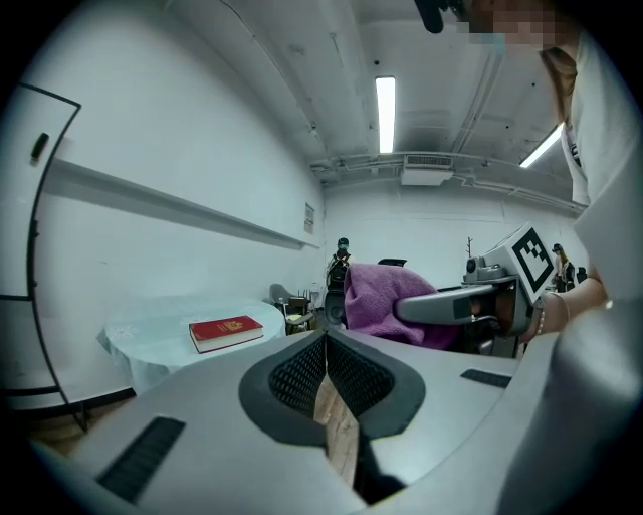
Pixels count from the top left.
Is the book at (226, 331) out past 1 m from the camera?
No
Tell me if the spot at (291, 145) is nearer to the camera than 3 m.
Yes
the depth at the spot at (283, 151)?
1.93 m
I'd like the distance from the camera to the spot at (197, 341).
0.38 m
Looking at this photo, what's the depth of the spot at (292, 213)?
2.25 m
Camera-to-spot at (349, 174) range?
3.17 m
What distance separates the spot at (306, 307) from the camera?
1.84 m
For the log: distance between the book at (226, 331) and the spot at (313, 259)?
2.75 m
